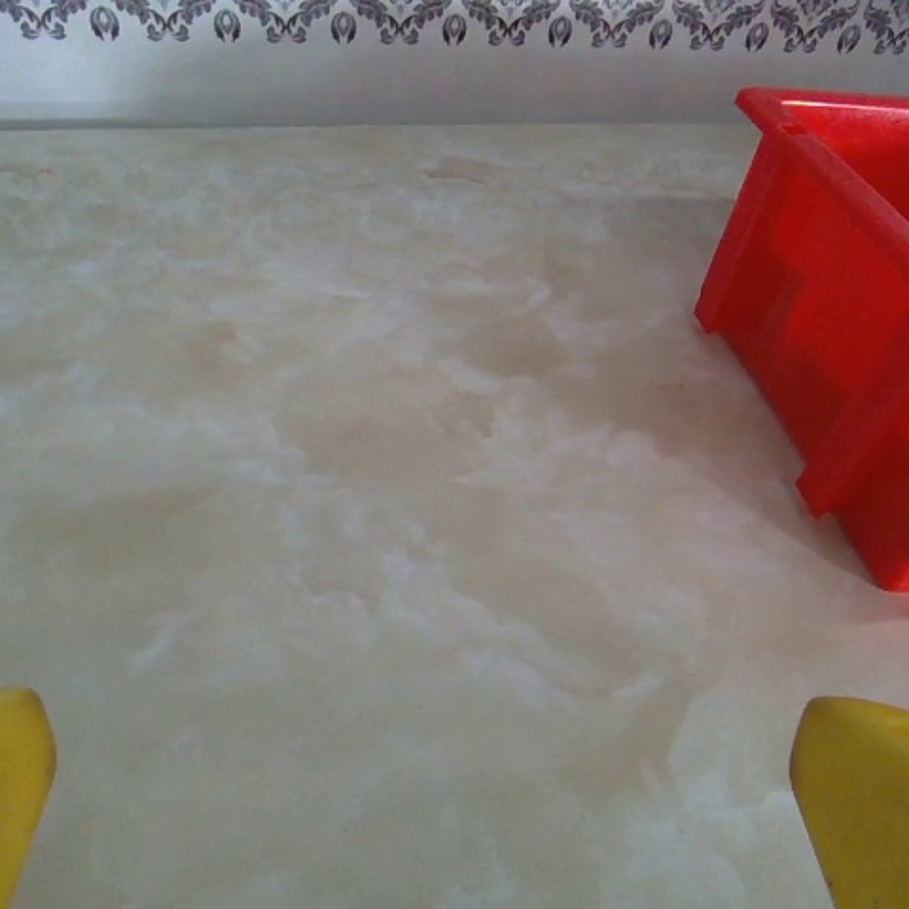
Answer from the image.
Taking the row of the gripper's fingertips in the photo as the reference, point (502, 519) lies above it.
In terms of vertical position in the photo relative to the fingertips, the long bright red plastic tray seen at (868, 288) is further up.
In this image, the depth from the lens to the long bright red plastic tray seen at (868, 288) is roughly 7.9 inches.
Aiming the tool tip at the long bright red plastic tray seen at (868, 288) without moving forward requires 4.8 inches to the right and 1.0 inches up.
